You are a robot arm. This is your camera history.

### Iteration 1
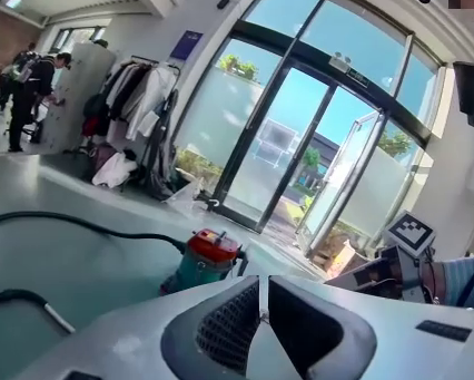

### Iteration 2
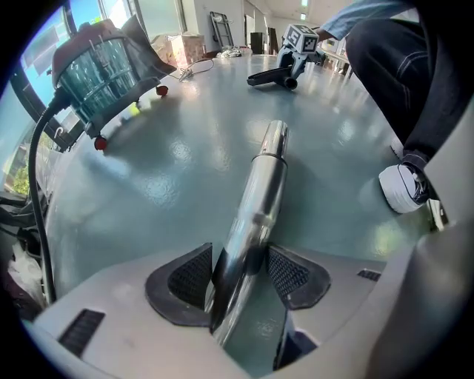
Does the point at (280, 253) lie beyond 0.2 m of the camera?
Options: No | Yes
No
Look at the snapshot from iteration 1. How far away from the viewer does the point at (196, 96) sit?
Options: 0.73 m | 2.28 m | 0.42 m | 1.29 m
2.28 m
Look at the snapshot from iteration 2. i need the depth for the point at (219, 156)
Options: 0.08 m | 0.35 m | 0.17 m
0.17 m
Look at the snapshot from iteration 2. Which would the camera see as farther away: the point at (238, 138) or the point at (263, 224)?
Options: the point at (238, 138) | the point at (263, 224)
the point at (238, 138)
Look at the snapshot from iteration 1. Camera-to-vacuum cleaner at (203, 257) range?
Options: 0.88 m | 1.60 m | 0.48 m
0.88 m
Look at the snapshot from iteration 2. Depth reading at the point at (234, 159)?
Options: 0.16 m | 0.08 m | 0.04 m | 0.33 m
0.16 m
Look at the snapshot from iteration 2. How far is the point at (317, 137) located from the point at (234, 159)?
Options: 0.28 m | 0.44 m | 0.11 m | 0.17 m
0.17 m
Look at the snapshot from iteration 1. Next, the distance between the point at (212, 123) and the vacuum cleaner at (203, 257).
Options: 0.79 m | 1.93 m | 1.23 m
1.93 m
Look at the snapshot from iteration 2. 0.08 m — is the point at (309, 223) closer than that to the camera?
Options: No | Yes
No
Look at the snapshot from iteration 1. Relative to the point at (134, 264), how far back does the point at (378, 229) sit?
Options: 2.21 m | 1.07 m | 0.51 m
1.07 m
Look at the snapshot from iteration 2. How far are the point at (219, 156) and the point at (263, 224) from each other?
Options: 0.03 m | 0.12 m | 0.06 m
0.12 m
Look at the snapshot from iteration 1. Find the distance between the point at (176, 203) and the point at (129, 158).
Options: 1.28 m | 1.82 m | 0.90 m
0.90 m
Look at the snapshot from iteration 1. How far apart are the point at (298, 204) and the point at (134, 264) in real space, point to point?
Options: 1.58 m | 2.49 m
2.49 m
